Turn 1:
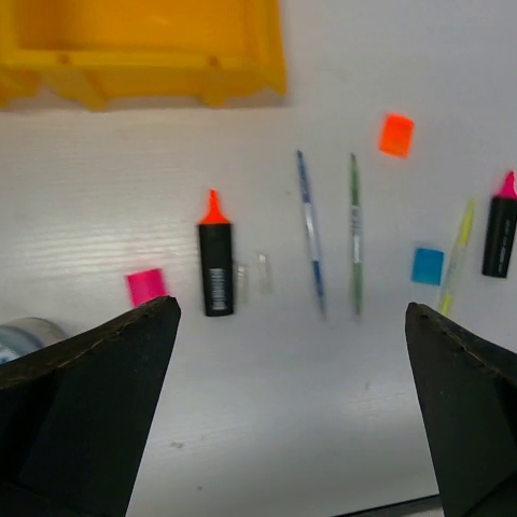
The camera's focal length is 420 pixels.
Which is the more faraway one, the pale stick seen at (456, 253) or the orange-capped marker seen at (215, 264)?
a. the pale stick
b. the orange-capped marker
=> a
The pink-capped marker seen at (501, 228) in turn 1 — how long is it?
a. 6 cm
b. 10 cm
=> b
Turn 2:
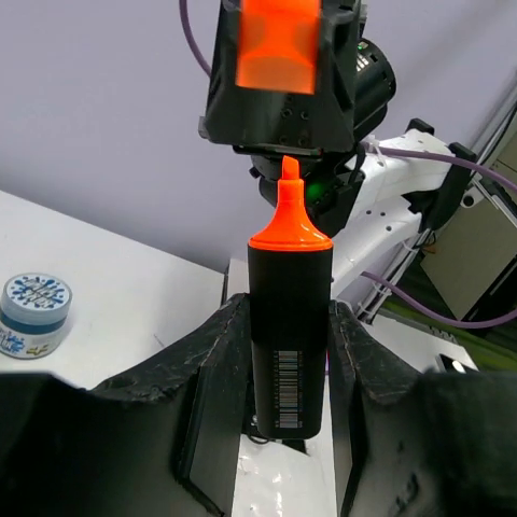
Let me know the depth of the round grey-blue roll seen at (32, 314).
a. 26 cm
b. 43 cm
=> b
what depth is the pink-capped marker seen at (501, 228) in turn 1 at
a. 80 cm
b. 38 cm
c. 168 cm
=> b
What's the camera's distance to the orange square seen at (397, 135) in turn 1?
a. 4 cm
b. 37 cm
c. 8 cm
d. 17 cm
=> b
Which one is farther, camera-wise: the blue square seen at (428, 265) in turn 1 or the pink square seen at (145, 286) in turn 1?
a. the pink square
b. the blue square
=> b
